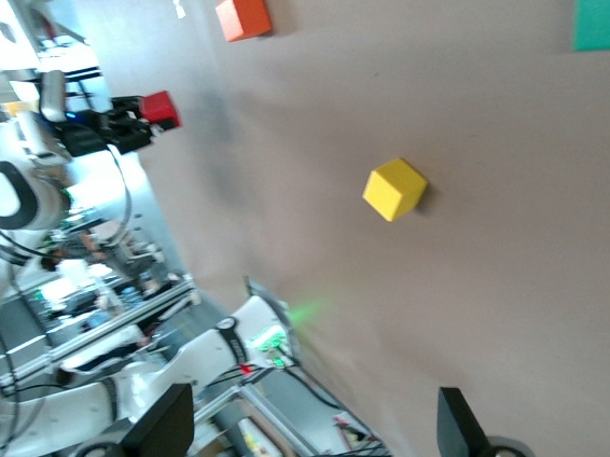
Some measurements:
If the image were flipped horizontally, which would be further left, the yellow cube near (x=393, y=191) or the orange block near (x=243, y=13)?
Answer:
the yellow cube
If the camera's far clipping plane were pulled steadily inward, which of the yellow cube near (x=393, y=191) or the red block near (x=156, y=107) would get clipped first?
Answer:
the red block
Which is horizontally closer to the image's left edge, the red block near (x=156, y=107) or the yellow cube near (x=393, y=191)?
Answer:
the red block
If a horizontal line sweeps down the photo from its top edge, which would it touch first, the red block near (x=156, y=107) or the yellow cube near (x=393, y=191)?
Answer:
the red block
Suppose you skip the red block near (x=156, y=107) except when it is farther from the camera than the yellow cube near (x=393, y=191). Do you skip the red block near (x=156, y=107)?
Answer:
no
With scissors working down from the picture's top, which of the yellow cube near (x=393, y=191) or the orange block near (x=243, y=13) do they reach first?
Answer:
the orange block
